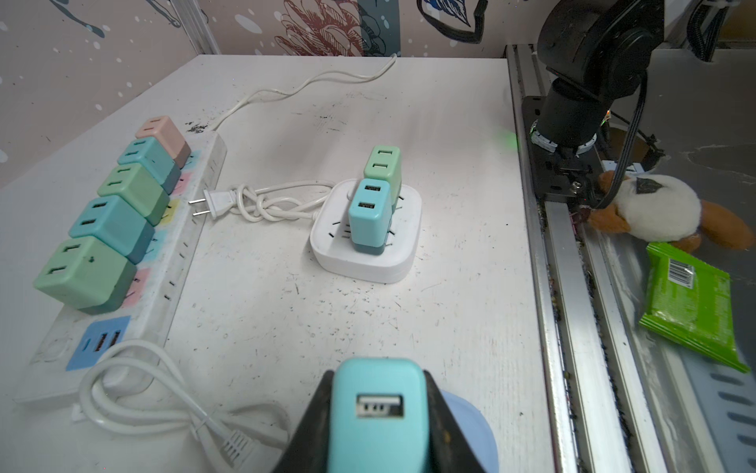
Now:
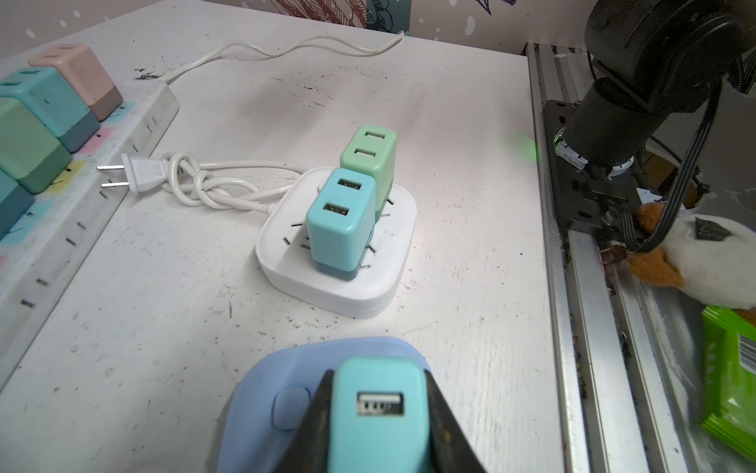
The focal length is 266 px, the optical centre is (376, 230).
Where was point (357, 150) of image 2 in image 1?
[374, 165]
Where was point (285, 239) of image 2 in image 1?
[330, 234]
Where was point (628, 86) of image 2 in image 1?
[575, 84]
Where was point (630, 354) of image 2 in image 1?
[594, 286]
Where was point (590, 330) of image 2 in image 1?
[562, 272]
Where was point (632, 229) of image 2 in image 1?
[593, 193]
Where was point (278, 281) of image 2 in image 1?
[328, 264]
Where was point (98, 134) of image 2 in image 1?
[181, 178]
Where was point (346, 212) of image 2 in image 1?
[373, 206]
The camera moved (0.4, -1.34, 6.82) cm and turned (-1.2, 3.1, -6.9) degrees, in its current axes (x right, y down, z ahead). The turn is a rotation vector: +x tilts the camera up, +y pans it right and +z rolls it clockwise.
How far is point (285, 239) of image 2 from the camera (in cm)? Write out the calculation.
Match in image 1: (330, 234)
Lens distortion: small
With the camera's turn undone = (330, 234) rotated by (1.2, -3.1, 6.9) degrees = (315, 222)
Parallax in x = 315 - 285 = 30 px
Pixels from centre = 315 - 376 = -61 px
Depth = (focal length * move right - pixels from centre * move ahead) / parallax = (266 * 0.4 - (-61) * 6.82) / 30 = (106.4 - (-416.02)) / 30 = 522.42 / 30 = 17.4 cm
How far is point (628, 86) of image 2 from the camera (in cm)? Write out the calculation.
Match in image 1: (575, 84)
Lens distortion: small, but non-square pixels can throw off triangulation
Estimated depth ~ 20.8 cm
